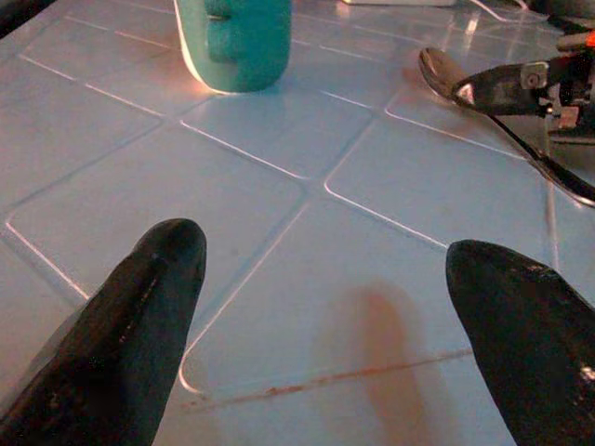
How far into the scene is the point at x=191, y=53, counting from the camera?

24.7 cm or so.

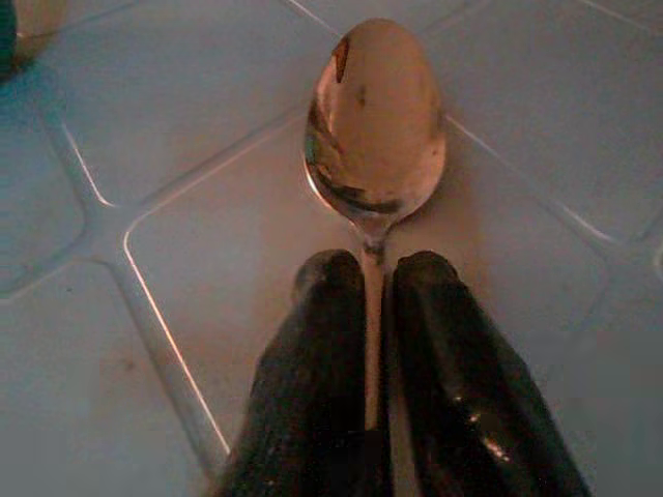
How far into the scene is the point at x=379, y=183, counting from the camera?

11.8 cm or so.

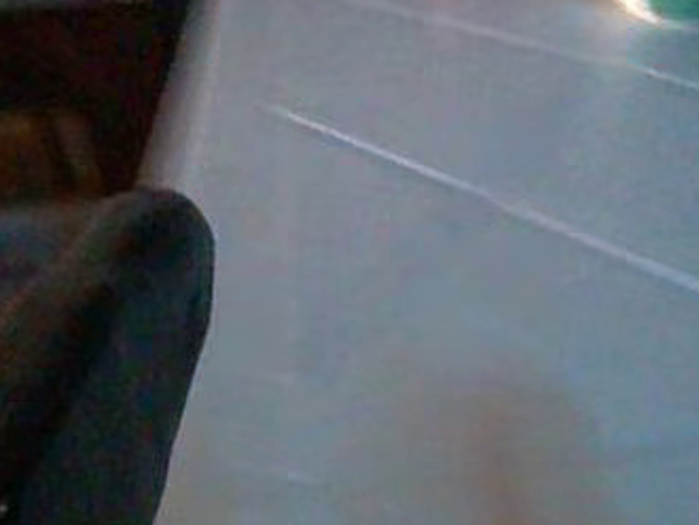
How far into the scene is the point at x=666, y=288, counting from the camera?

21.0 cm or so.

